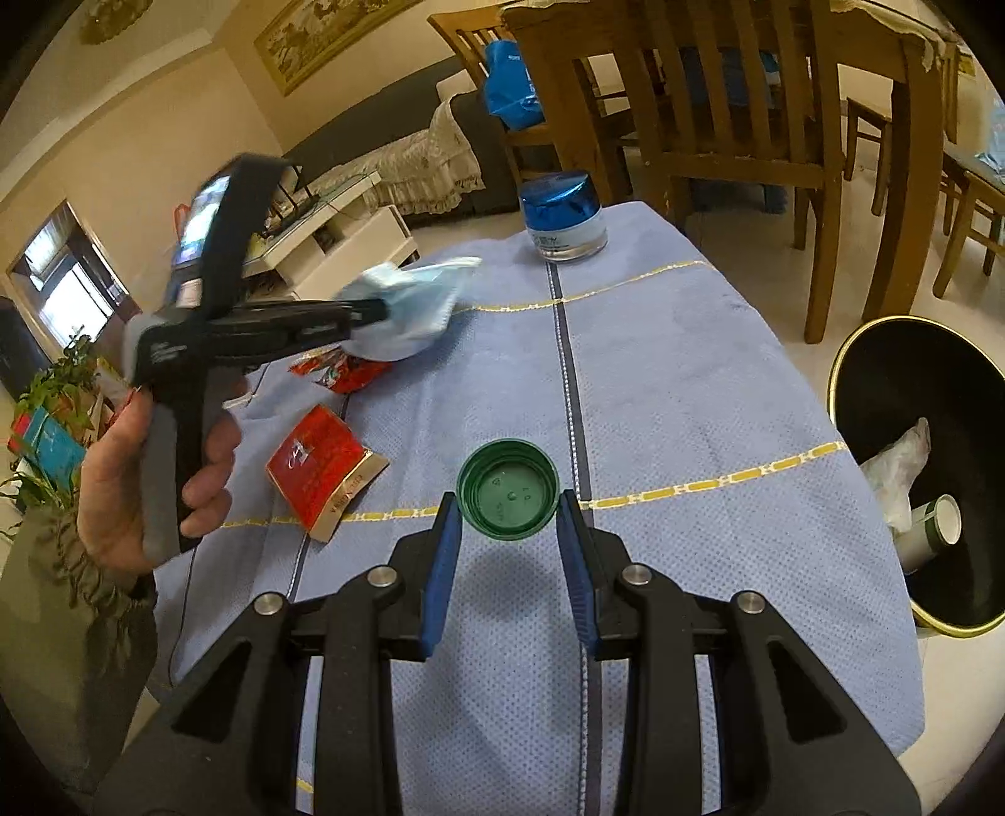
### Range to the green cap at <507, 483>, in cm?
About 12.3 cm.

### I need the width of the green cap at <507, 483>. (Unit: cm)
I'd say 3.2 cm.

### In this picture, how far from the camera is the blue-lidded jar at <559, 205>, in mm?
Its depth is about 262 mm.

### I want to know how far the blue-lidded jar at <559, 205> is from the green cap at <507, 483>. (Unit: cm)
22.7 cm or so.

